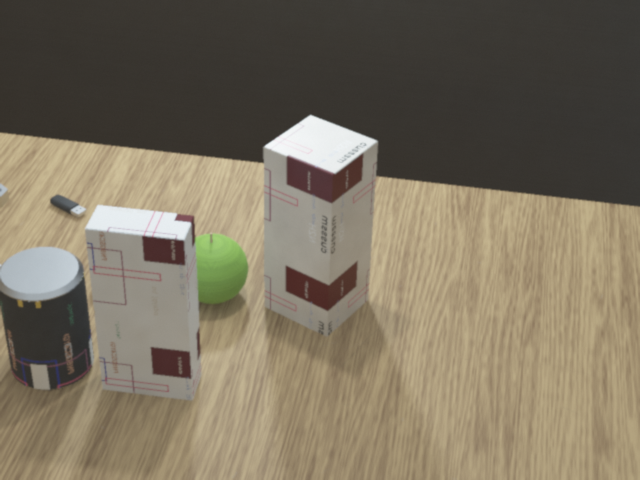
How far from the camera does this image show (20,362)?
3.454 feet

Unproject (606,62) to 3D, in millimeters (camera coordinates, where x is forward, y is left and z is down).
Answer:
(1492, -355, -220)

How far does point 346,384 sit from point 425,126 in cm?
58.8

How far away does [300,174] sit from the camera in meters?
1.053

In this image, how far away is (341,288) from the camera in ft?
3.691

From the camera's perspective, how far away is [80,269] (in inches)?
40.80

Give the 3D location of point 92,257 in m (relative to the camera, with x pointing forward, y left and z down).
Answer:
(0.985, 0.186, 0.014)

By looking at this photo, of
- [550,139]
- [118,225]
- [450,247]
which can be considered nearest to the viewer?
[118,225]

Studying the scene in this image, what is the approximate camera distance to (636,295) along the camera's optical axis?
120.1cm

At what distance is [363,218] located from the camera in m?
1.110

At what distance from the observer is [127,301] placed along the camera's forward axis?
1.007 meters

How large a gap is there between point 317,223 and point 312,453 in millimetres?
202

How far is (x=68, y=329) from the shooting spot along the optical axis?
1.036 metres

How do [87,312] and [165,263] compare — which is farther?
[87,312]

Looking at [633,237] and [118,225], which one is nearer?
[118,225]

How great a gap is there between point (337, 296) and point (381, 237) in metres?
0.163

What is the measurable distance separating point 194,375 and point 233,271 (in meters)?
0.124
